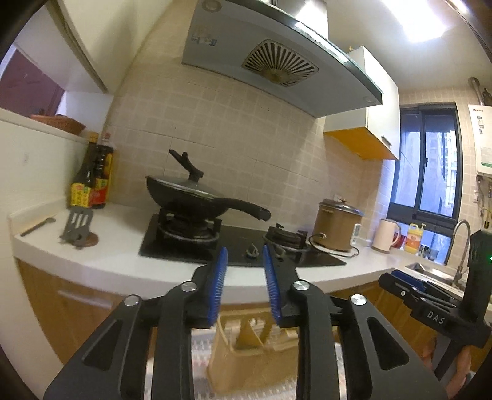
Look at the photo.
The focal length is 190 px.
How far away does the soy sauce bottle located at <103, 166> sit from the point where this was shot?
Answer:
22.3 inches
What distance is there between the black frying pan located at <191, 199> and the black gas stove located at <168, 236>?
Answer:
5.6 inches
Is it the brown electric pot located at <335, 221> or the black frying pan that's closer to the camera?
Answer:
the black frying pan
